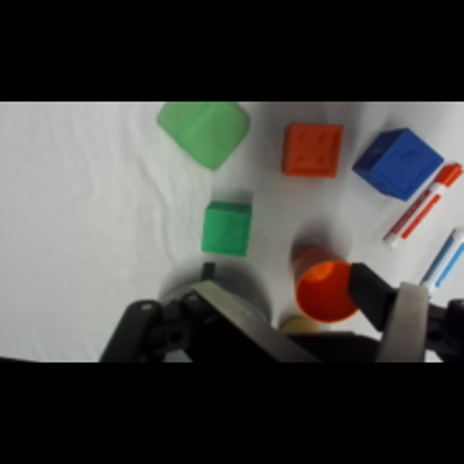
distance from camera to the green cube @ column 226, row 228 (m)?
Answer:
It's about 0.303 meters away.
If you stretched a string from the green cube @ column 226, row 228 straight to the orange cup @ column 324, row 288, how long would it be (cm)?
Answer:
It comes to 17.2 centimeters.
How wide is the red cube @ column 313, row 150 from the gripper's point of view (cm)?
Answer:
roughly 5.8 centimeters
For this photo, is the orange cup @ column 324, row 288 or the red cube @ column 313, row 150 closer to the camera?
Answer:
The red cube is the nearer one.
